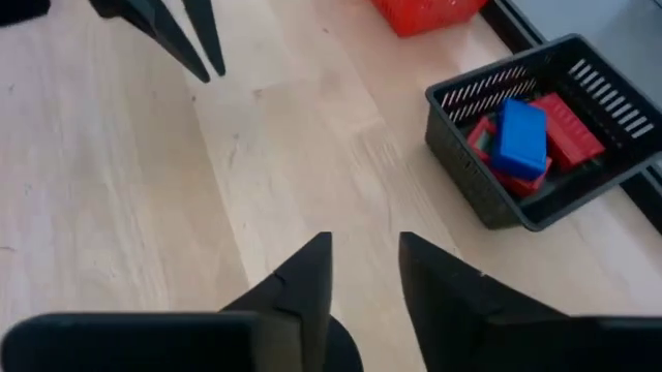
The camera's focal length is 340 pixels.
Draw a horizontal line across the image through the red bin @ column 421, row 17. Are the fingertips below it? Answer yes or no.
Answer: Yes
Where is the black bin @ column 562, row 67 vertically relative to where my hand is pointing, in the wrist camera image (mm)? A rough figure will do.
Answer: Up: 52mm
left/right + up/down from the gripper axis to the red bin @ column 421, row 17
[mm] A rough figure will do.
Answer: Right: 70mm and up: 95mm
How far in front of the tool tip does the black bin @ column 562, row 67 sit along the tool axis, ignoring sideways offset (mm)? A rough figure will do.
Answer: 200mm
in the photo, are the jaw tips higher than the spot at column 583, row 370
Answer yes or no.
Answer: Yes
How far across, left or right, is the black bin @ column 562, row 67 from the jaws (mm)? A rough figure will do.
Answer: Right: 181mm
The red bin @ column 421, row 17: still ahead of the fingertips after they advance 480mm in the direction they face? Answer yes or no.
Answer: No
